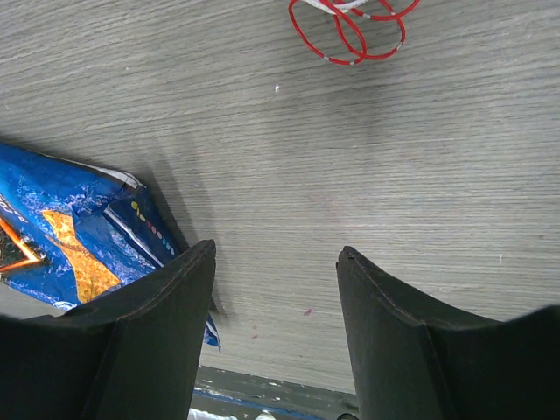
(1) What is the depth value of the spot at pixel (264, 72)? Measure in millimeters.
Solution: Depth: 177 millimeters.
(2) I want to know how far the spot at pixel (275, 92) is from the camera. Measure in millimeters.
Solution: 181 millimeters from the camera.
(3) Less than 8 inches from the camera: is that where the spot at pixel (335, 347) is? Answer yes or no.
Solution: No
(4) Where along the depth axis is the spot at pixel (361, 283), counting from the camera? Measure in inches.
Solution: Looks like 4.1 inches.
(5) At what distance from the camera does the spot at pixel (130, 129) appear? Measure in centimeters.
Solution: Roughly 22.4 centimeters from the viewpoint.
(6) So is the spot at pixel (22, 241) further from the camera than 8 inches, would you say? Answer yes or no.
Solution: Yes
